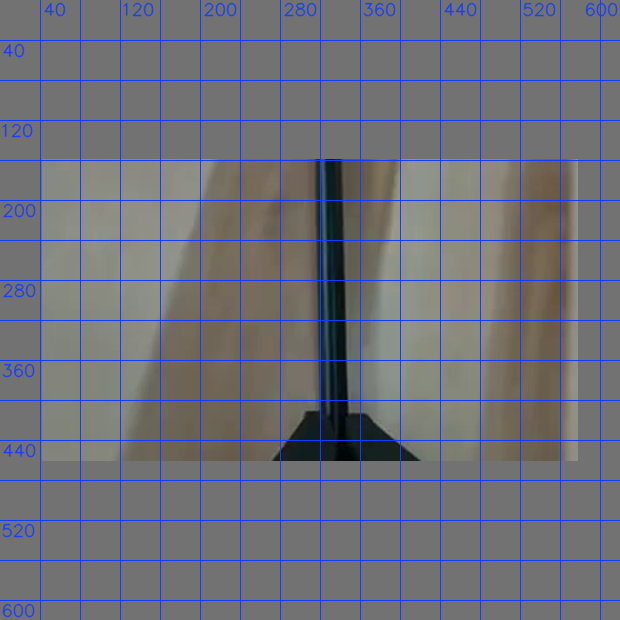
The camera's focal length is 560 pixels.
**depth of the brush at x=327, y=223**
~10.9cm.

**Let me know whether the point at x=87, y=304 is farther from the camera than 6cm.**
Yes.

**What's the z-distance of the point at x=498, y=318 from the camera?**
~10.5cm.

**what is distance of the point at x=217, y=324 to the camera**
~10.0cm.

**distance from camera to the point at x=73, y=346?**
~9.6cm.

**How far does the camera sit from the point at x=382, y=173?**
~11.5cm.

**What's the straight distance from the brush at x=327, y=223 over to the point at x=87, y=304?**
~4.7cm.

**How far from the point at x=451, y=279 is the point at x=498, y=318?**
~1.1cm.

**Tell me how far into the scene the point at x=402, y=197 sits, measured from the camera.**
~11.4cm.

